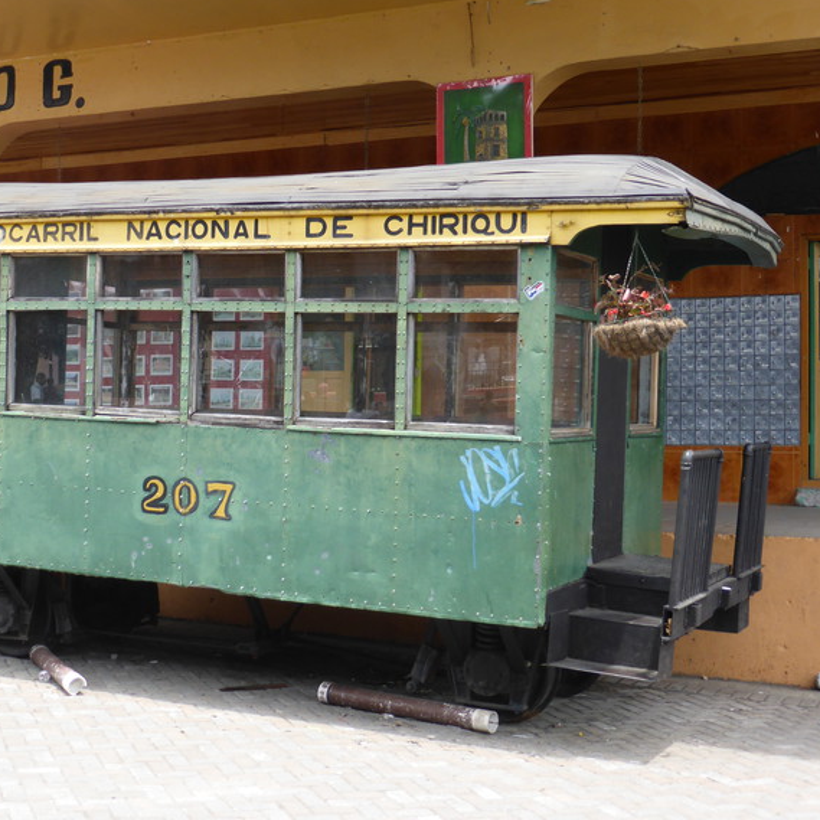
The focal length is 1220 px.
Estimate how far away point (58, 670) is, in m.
7.04
